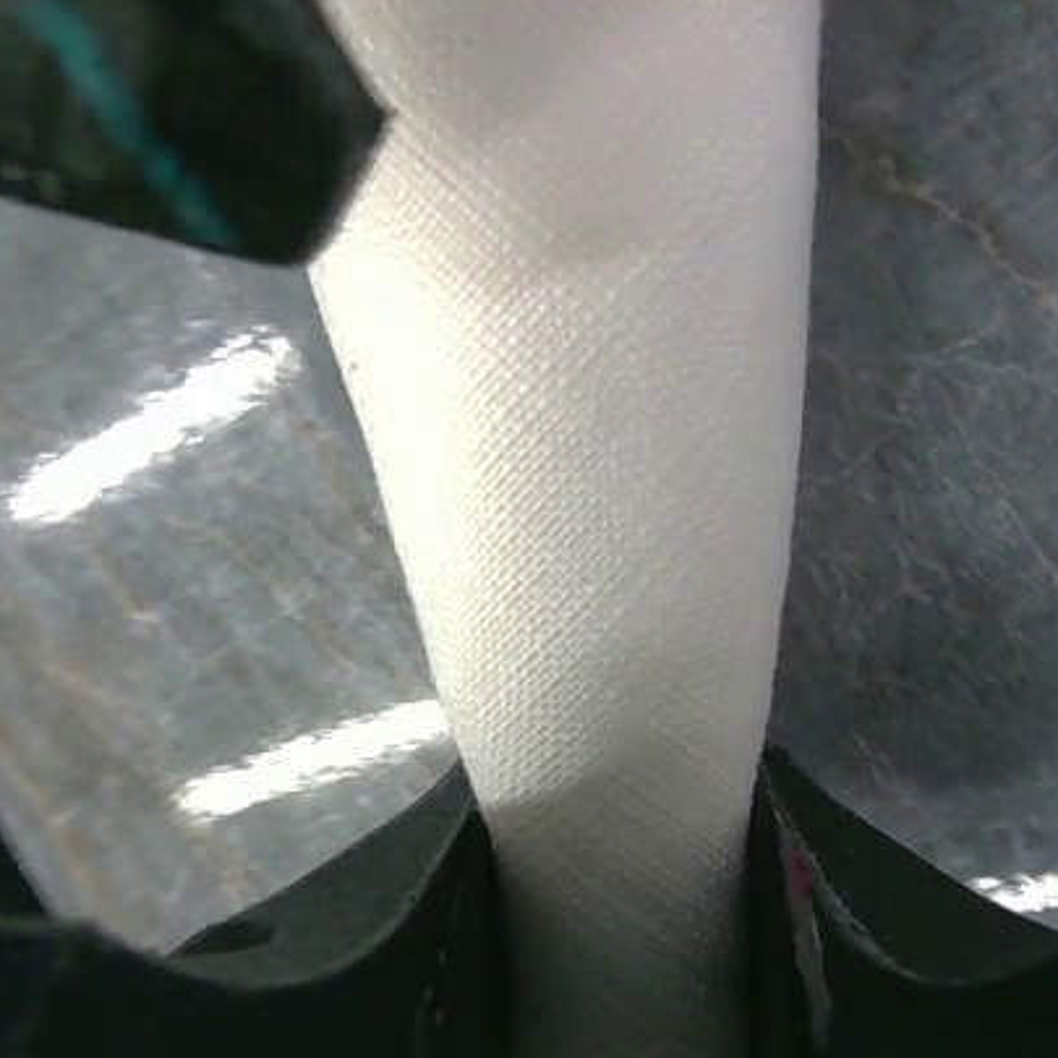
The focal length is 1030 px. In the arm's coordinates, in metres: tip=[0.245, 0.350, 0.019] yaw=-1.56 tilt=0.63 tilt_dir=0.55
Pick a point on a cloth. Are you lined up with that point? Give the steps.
Cloth: pixel (560, 283)
Where the gripper would land if lowered straight down: (649, 717)
Offset right in the image ≈ 0.014 m, ignoring height (the point only appears left of the landing spot because of the viewpoint)
Offset up in the image ≈ 0.066 m
Image right, in the arm's axes = (cos(yaw), sin(yaw)) = (cos(-1.56), sin(-1.56)) = (0.011, -1.000)
Image up, in the arm's axes = (-sin(yaw), cos(yaw)) = (1.000, 0.011)
Move = offset right * image right + offset up * image up = 0.014 * (0.011, -1.000) + 0.066 * (1.000, 0.011) = (0.066, -0.013) m
New position = tip + move = (0.245, 0.350) + (0.066, -0.013) = (0.311, 0.337) m
Distance to move = sqrt(0.066^2 + (-0.013)^2) = 0.067 m
Lined up (within 0.02 m)? 0.067 >= 0.02, so no
